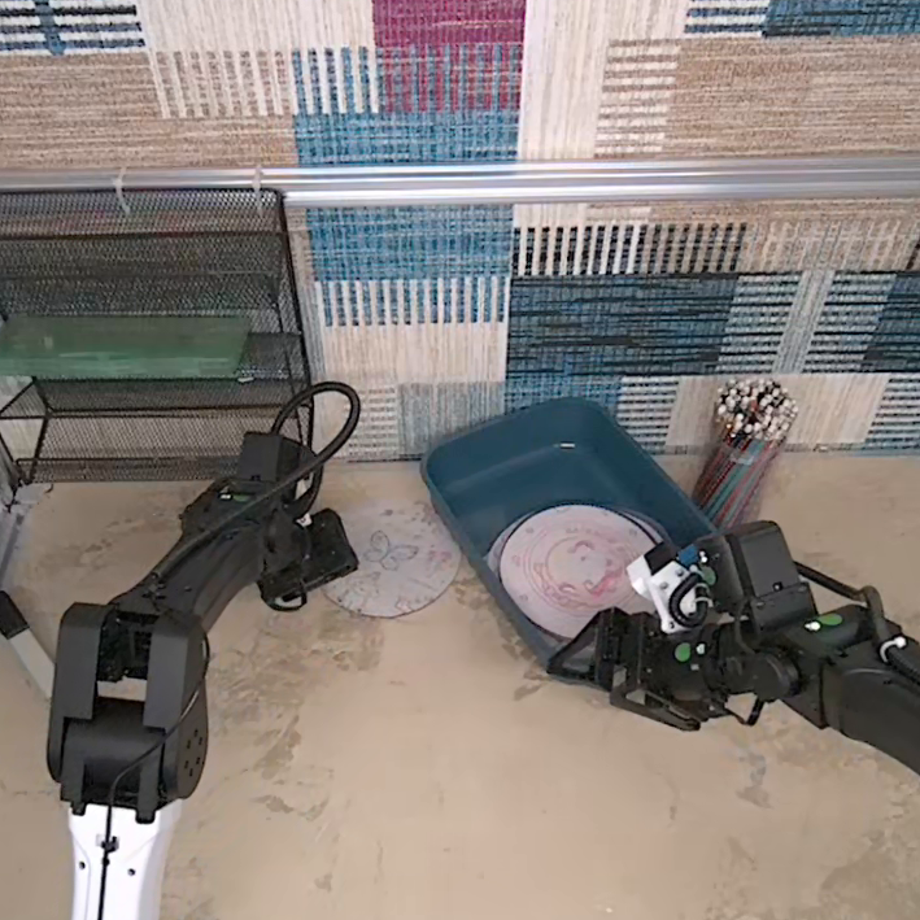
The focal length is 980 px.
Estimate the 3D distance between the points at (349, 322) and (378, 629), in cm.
34.9
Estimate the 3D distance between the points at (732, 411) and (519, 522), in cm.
26.0
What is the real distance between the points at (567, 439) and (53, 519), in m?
0.637
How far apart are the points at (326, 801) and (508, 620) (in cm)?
27.7
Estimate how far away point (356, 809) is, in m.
0.951
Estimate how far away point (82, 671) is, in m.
0.652
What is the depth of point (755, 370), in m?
1.186
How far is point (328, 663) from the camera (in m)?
1.052
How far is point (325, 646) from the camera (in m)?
1.066
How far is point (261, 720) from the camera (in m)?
1.008
